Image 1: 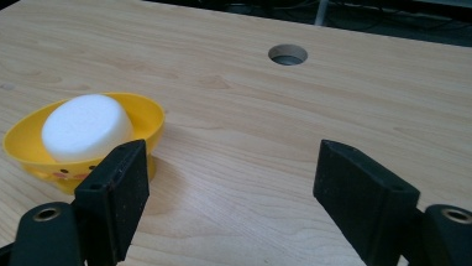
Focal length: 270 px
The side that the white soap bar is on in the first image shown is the left.
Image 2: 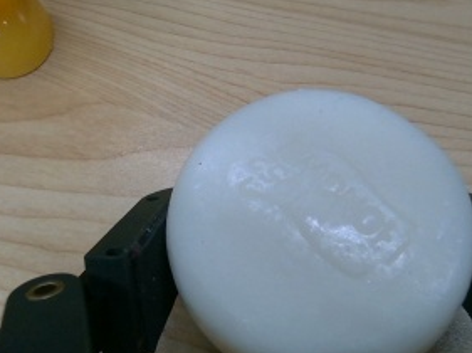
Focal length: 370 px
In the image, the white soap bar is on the right.
